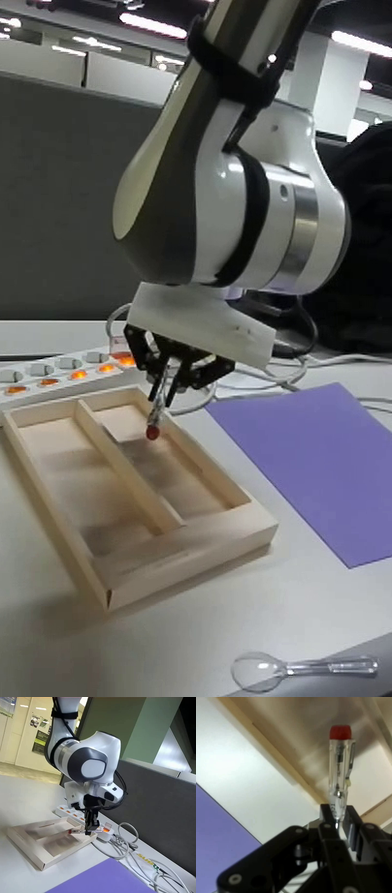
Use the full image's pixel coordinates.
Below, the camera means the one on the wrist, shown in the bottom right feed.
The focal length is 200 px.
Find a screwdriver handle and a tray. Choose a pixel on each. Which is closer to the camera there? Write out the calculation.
Screwdriver handle: at (339, 767), depth ≈ 15.1 cm
Tray: at (274, 750), depth ≈ 18.9 cm
Depths: 15.1 < 18.9
Answer: screwdriver handle
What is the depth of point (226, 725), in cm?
17.0
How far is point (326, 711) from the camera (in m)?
0.176
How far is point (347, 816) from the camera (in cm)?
15.5
